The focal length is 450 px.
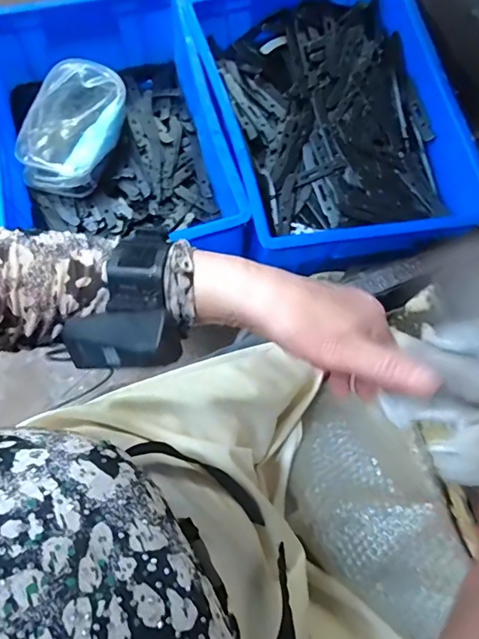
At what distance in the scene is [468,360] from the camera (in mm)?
282

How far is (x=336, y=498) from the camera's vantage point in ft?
1.848

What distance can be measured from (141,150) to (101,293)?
46.9 cm

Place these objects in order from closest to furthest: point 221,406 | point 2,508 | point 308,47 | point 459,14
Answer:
point 2,508
point 221,406
point 459,14
point 308,47

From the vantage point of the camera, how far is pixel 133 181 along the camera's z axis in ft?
2.156

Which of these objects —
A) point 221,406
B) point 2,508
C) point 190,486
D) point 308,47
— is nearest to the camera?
point 2,508

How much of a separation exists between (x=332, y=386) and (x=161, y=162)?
0.421 m

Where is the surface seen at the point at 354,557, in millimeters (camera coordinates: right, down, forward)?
(138, 287, 540)

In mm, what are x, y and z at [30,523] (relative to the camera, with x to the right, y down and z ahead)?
(-82, 80, 171)

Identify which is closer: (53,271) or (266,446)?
(53,271)

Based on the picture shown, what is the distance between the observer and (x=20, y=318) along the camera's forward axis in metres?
0.281

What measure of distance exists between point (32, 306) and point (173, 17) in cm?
62.8

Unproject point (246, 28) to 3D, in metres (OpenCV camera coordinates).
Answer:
(0.009, -0.441, 0.707)

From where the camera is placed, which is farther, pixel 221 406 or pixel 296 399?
pixel 296 399

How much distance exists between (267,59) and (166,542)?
0.681m

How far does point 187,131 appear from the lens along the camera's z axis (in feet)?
2.336

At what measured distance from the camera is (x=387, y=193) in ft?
2.118

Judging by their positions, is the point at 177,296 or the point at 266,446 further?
the point at 266,446

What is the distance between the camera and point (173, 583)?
0.188m

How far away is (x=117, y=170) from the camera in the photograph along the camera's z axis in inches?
26.38

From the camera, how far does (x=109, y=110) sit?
0.650 m

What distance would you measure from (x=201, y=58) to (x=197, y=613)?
630mm

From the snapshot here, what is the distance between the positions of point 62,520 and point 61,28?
732mm
